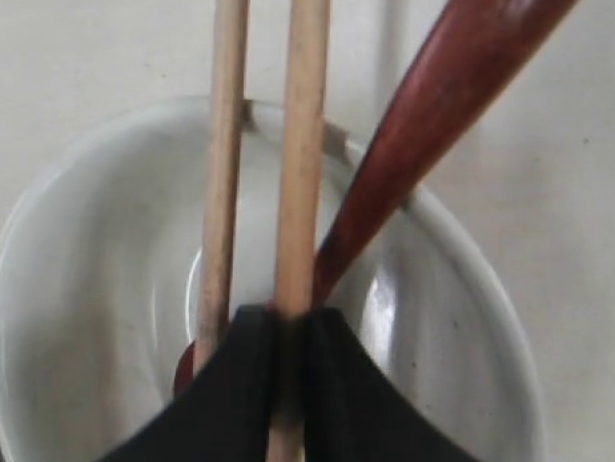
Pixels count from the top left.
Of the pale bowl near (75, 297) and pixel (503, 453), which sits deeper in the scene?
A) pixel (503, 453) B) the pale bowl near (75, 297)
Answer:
B
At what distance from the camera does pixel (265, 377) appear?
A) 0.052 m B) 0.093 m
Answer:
B
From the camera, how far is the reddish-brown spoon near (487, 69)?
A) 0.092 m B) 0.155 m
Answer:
A
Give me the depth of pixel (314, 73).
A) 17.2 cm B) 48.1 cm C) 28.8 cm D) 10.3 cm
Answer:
D
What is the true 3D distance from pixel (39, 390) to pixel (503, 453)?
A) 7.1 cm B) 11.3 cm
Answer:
B
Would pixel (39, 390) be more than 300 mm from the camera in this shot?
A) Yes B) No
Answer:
B
